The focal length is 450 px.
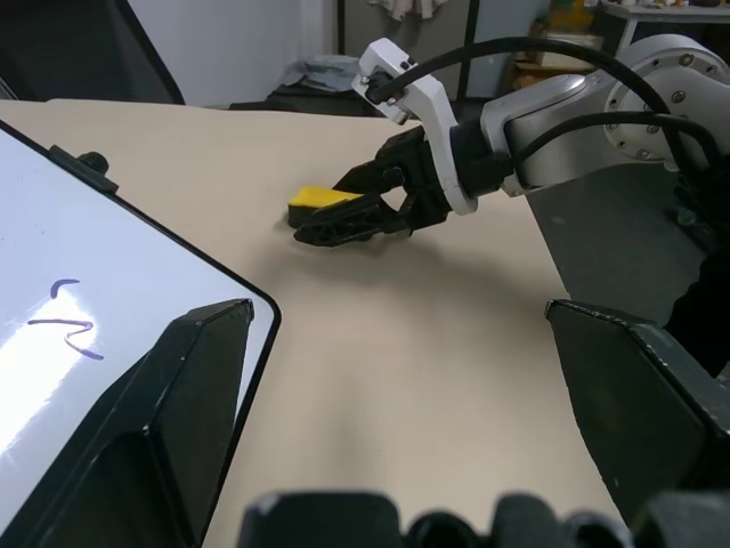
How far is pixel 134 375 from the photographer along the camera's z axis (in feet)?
0.215

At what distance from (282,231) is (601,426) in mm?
321

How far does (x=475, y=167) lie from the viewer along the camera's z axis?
0.891ft

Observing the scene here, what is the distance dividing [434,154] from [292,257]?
13.5 cm

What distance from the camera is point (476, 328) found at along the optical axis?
0.293 meters

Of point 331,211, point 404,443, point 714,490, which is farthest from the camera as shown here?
point 331,211

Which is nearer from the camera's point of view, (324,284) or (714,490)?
(714,490)

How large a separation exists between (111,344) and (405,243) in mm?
244

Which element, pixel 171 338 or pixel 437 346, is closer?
pixel 171 338

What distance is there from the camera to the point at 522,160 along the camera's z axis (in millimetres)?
263

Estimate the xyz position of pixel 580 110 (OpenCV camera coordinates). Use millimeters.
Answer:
(117, -90, 243)

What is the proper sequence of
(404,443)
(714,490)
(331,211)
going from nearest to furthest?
(714,490), (404,443), (331,211)

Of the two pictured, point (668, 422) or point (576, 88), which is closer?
point (668, 422)

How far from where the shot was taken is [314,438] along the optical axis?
0.224m

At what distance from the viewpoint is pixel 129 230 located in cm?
20.2

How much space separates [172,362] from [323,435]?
0.572 feet

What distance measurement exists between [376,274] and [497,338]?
9.7cm

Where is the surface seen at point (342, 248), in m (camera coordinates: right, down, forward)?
(-0.018, -0.022, 0.357)

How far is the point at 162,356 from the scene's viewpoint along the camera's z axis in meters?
0.068

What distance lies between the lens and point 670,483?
64mm

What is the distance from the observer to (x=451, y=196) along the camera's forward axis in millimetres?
283

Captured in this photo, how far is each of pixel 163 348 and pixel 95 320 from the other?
0.117 m

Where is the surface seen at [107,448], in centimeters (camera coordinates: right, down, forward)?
(-3.2, 2.2, 5.6)
